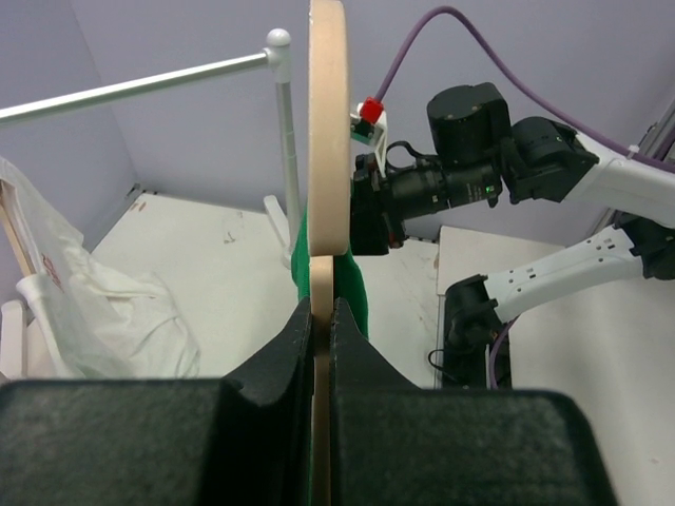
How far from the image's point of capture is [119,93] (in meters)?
0.45

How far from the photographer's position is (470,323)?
1.960 ft

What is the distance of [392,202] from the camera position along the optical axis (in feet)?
1.42

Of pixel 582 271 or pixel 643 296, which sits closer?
pixel 582 271

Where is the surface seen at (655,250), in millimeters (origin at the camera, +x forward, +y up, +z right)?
(488, 7, 374)

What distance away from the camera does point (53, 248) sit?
25.08 inches

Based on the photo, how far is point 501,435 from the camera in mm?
31

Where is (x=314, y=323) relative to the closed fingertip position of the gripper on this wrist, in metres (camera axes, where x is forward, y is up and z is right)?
(-0.029, 0.005, 0.000)

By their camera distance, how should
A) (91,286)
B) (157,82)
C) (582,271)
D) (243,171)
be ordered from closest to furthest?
(157,82) < (582,271) < (91,286) < (243,171)

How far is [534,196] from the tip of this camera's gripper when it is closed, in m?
0.34

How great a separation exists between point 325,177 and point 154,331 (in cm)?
65.0

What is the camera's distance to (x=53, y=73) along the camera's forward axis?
719 mm

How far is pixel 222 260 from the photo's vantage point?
83.2cm

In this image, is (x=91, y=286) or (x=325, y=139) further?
(x=91, y=286)

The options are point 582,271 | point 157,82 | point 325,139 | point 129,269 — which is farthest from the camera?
point 129,269

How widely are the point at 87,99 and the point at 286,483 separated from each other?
495 mm

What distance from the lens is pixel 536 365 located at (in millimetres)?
697

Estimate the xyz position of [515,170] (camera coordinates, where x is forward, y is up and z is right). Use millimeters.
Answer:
(387, 81, 162)

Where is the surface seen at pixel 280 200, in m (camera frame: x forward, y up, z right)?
(0.957, 0.129, -0.149)

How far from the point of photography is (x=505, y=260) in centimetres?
85.5

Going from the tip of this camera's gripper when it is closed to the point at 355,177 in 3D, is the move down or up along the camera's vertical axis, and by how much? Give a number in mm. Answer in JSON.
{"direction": "up", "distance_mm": 106}

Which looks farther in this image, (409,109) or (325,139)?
(409,109)

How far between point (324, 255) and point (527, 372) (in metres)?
0.68

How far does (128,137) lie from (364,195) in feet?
2.42

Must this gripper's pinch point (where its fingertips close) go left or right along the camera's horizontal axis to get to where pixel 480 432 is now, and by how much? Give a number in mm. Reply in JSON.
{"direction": "right", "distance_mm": 18}

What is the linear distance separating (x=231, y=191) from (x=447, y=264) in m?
0.52

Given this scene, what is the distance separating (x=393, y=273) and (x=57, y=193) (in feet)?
2.19
